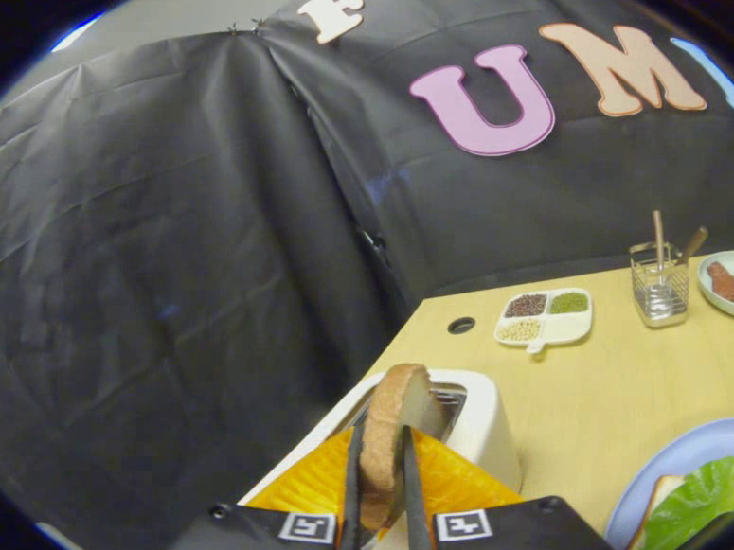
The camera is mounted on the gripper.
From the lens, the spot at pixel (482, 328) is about 0.55 metres away.
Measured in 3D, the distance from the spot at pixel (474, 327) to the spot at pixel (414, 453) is 0.51 metres.
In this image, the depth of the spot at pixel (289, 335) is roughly 0.69 metres.
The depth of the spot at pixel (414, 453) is 0.10 metres.
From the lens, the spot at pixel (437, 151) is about 0.74 metres away.
